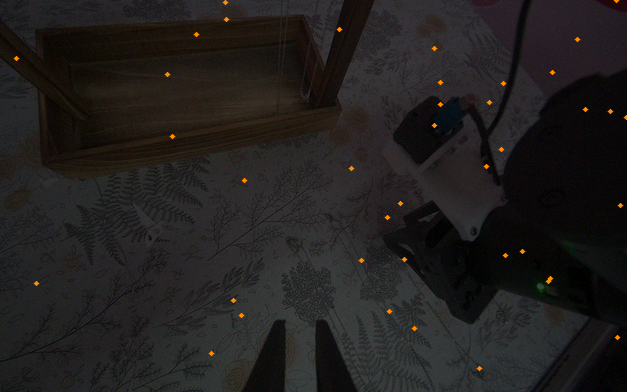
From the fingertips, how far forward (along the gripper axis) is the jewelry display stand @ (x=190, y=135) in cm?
Approximately 16.8 centimeters.
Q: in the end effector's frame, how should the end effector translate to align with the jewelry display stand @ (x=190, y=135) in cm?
11.8 centimeters to the left, 4.5 centimeters up.
